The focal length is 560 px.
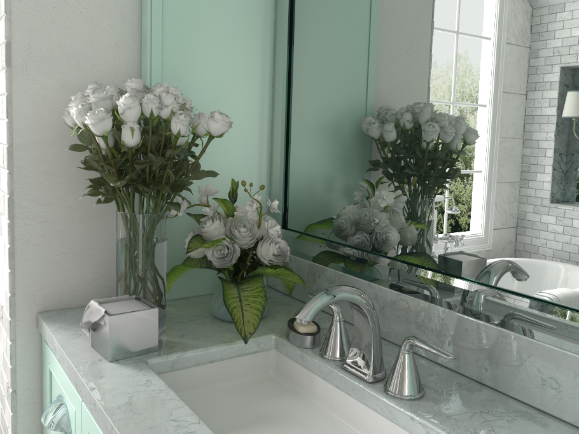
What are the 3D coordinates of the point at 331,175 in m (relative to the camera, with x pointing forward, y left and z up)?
(1.62, -0.12, 0.12)

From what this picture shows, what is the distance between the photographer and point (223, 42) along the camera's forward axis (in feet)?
5.59

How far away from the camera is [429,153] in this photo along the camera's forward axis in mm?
1310

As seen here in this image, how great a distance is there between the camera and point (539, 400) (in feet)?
3.63

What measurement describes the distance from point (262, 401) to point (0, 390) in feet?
3.05

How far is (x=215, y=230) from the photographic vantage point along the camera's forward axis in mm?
1496

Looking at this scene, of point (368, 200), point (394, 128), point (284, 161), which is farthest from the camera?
point (284, 161)

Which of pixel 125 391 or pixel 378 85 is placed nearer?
pixel 125 391

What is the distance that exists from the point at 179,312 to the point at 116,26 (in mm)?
834

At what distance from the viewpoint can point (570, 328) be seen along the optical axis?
1.04 m

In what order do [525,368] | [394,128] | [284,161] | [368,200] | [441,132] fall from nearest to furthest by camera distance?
[525,368] < [441,132] < [394,128] < [368,200] < [284,161]

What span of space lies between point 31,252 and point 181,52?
2.31 ft

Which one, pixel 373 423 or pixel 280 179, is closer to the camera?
pixel 373 423

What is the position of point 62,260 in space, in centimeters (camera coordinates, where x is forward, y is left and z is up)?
(159, 64, -12)

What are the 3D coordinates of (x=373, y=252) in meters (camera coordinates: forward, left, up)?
(1.49, -0.22, -0.09)

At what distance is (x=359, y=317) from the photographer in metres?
1.24

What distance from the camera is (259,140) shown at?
1826mm

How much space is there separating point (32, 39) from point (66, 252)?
585mm

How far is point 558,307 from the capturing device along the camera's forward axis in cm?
106

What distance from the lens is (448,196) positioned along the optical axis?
1274mm

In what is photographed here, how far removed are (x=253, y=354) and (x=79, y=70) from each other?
0.90 m

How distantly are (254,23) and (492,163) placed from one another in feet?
3.07
